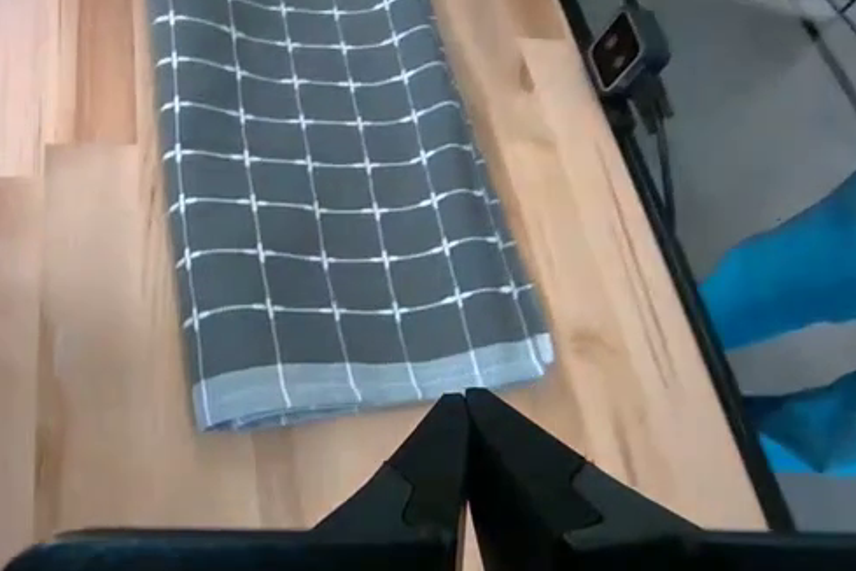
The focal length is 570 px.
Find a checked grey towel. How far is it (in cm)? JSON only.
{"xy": [359, 300], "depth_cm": 30.5}
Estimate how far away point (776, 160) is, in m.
1.74
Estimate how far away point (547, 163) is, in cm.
38.3
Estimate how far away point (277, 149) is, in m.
0.33
